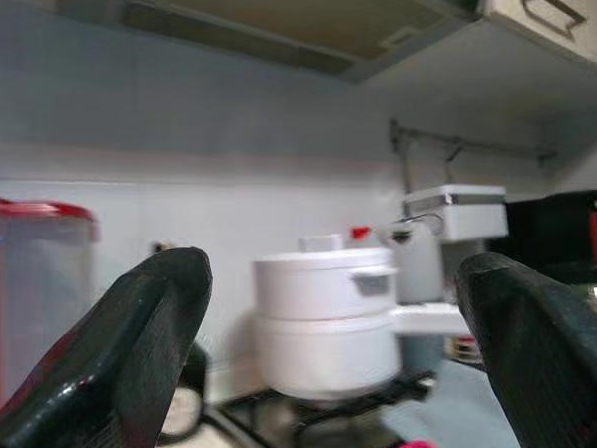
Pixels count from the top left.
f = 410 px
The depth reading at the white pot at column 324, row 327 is 469 mm.
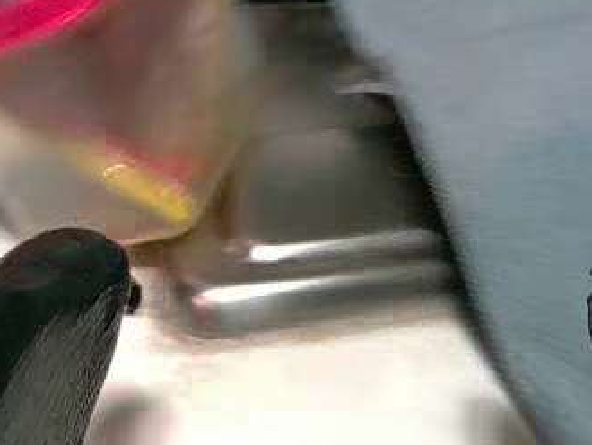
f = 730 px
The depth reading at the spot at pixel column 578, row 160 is 181 mm.
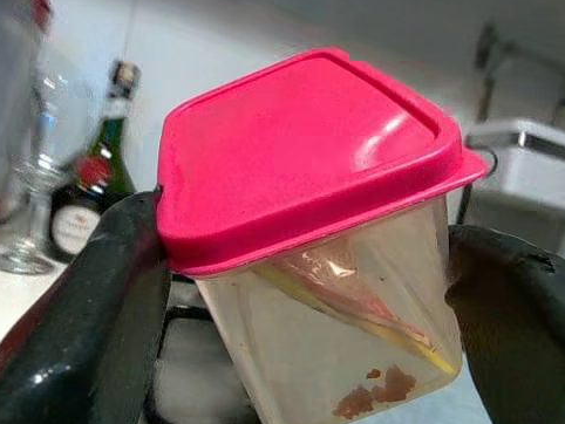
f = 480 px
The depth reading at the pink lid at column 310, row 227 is 85 mm.
